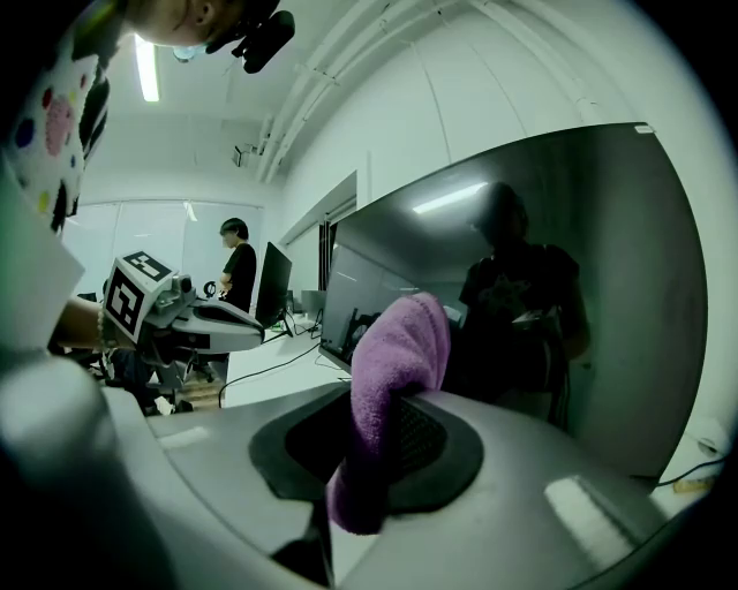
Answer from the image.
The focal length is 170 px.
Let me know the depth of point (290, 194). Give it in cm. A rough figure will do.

226 centimeters.

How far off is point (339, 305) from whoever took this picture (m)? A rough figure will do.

0.41 meters.

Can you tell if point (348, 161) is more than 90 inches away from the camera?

No.

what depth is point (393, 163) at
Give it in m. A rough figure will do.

0.78 meters.

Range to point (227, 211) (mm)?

2170 millimeters.

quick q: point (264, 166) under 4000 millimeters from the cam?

Yes.

